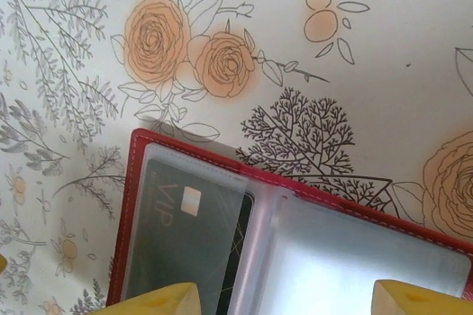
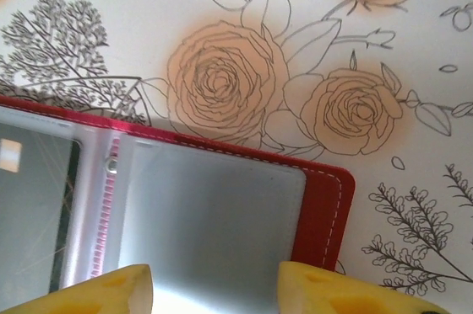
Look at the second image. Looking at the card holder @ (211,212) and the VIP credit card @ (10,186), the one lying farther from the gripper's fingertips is the VIP credit card.
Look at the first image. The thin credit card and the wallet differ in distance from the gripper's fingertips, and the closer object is the wallet.
